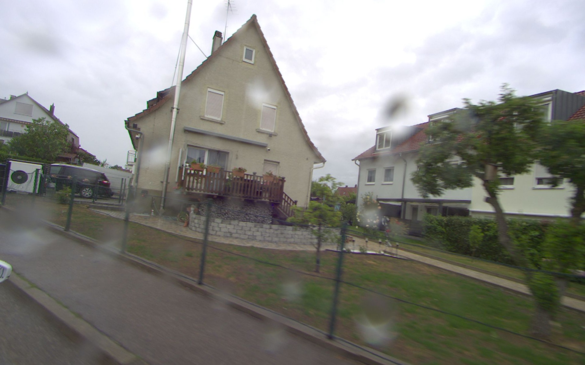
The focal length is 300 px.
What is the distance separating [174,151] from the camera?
13333 mm

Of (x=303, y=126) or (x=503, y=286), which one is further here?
(x=303, y=126)

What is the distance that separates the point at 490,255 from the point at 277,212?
9098 millimetres

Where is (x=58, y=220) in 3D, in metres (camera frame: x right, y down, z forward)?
(-6.06, 0.75, 7.74)

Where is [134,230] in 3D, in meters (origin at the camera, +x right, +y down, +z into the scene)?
(-4.48, 1.08, 8.46)

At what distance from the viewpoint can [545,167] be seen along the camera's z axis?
4.06 meters

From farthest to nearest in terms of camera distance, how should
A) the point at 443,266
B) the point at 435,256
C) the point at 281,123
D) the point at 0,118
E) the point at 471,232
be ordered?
the point at 0,118
the point at 281,123
the point at 471,232
the point at 435,256
the point at 443,266

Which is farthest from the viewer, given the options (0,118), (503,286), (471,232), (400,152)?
(0,118)

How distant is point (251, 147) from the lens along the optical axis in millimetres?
14881

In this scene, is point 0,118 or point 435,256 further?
point 0,118

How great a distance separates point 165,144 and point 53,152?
30.7 meters

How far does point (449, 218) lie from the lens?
14151mm

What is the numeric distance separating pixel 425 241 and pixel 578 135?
12.5m

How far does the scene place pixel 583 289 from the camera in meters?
8.72

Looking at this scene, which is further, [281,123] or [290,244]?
[281,123]

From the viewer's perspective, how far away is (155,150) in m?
13.0

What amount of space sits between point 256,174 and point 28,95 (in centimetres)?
4833

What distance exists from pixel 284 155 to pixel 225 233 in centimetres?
699

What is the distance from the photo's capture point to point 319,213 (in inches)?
245

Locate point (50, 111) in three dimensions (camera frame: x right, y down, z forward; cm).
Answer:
(-4144, -1301, 5113)

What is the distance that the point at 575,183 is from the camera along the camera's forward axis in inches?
154

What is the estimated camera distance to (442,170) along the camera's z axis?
546cm

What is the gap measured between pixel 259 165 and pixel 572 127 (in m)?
12.3
